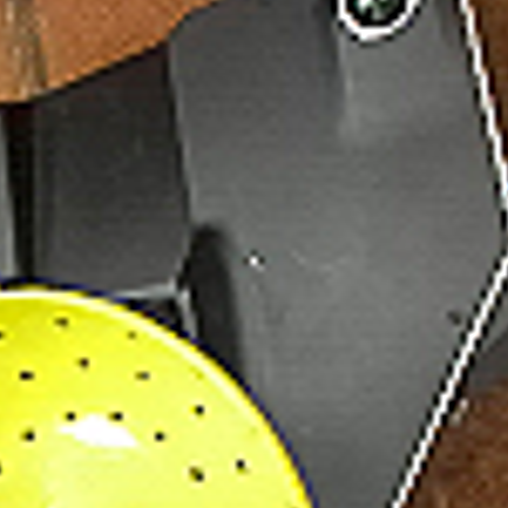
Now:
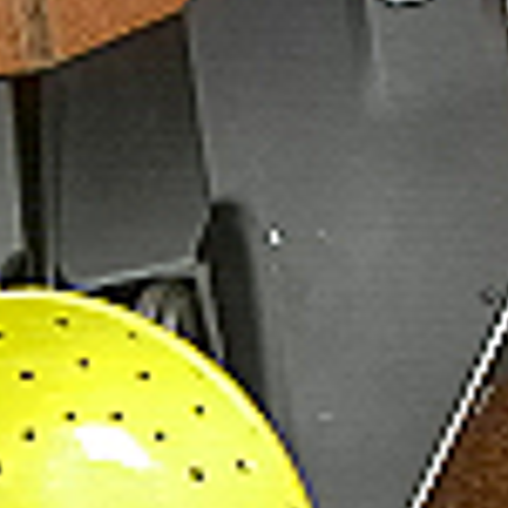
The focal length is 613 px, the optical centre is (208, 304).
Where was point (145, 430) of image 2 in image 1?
moved
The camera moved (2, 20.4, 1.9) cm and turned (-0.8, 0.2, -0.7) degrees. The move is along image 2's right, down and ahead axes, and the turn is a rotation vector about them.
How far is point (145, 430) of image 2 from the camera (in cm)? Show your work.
Match in image 1: it moved, so can't triangulate
Estimated depth ≈ 14.4 cm
